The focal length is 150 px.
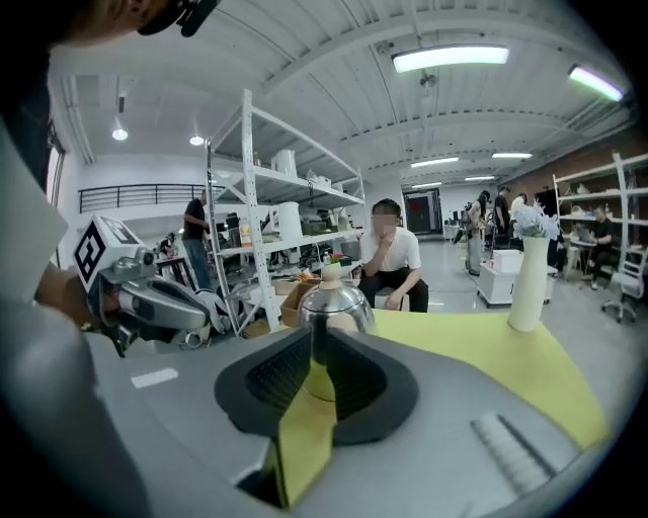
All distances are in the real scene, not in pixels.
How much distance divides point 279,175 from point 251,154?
0.218 m

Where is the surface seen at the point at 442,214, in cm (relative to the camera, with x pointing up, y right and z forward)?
(145.2, 449.7, 473.4)

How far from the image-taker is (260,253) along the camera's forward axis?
740mm

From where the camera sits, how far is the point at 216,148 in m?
0.919

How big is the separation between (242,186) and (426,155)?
190.28 inches

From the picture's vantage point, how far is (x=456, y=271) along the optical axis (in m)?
2.428

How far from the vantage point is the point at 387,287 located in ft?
4.518

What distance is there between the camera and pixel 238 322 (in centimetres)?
115.8

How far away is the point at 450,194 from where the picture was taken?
14.455 feet

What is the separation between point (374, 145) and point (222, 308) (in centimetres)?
403.1

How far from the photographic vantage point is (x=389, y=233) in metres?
0.997

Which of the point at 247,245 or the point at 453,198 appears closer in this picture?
the point at 247,245

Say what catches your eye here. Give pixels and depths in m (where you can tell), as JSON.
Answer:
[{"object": "kettle", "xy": [334, 304], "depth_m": 0.201}, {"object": "vase", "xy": [525, 289]}]

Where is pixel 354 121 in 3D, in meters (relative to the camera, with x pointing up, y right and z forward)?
(2.291, 0.575, 2.139)

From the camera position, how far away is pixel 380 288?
1335 millimetres

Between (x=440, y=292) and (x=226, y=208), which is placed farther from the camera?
(x=226, y=208)

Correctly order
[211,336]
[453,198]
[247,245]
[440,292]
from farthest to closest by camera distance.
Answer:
1. [453,198]
2. [440,292]
3. [211,336]
4. [247,245]

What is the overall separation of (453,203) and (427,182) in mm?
1213
